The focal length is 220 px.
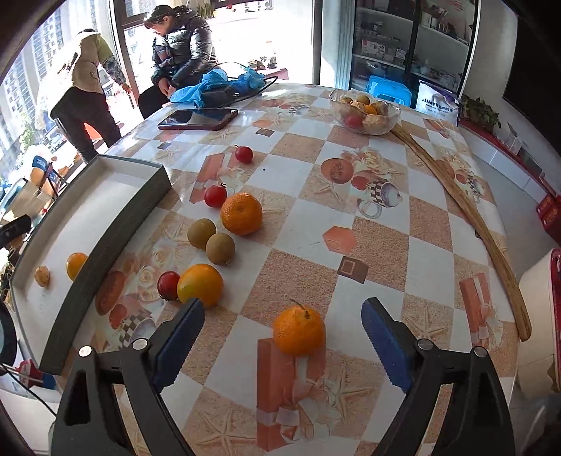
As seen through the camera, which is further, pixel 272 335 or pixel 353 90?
pixel 353 90

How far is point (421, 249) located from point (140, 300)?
0.28 meters

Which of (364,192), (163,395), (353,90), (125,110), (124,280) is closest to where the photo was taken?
(163,395)

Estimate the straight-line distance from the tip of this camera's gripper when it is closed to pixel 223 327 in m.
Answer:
0.06

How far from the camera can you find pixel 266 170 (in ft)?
0.82

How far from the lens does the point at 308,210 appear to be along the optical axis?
21.5 centimetres

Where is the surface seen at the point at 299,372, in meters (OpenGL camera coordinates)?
(0.012, -0.095, -0.135)

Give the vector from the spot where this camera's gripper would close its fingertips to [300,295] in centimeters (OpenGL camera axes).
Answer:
(1.3, -0.7, -3.9)

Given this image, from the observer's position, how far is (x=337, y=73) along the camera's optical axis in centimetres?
110.2

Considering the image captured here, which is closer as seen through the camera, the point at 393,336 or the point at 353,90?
the point at 393,336

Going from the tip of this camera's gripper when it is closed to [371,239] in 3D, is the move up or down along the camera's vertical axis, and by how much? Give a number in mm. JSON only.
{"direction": "up", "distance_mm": 37}

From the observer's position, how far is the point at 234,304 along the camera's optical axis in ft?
0.54

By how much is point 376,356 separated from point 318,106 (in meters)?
0.42

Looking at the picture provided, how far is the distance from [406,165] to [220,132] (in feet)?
0.97

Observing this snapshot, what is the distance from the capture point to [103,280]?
0.17m

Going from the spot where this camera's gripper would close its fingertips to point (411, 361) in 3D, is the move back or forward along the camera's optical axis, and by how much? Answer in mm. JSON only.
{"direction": "back", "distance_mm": 72}

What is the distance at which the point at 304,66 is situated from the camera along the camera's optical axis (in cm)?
107.6

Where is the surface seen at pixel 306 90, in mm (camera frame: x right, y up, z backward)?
(58, 356, -425)

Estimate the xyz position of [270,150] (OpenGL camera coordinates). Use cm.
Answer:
(-1.7, 12.1, -27.5)

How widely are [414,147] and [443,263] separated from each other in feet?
0.70

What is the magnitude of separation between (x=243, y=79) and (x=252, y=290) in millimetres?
462

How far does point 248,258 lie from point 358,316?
0.342ft

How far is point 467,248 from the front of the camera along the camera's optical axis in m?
0.19

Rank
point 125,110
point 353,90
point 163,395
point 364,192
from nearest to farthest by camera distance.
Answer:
point 163,395, point 364,192, point 353,90, point 125,110

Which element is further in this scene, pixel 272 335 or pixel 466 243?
pixel 466 243

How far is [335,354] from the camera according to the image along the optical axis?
14.1 cm

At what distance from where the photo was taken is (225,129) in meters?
0.32
